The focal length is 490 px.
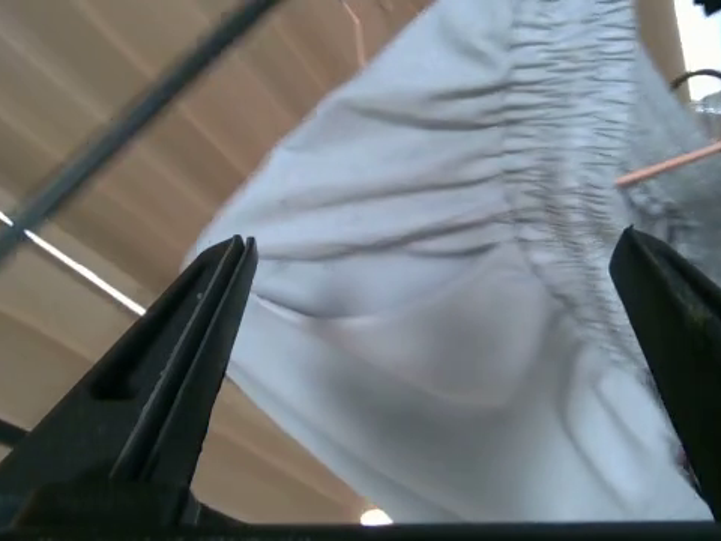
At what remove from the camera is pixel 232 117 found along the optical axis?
0.795m

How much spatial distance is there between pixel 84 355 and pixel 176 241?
23.6cm

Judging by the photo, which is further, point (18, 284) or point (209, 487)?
point (209, 487)

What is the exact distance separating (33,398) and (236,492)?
0.428m

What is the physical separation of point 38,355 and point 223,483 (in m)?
0.433

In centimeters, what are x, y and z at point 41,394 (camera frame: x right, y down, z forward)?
(-51.5, 20.1, 81.8)

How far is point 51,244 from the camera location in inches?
29.98

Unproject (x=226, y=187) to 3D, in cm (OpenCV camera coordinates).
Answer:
(-22.4, -14.0, 83.2)

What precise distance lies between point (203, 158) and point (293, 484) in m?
0.714

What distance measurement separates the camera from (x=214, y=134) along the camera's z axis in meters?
0.791

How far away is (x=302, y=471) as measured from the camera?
1.071 meters

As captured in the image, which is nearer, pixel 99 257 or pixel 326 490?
pixel 99 257

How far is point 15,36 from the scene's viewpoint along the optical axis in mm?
668

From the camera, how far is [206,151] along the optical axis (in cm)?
79.7

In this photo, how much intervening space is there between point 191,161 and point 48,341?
0.360 metres

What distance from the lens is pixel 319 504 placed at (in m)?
1.131

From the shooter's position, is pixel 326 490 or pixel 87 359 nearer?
pixel 87 359

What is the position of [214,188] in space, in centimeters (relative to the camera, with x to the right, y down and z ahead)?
(-24.3, -13.7, 82.7)

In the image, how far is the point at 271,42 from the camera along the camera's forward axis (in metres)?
0.771

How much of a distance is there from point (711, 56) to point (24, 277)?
4.982 ft

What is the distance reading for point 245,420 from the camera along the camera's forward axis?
0.976 meters
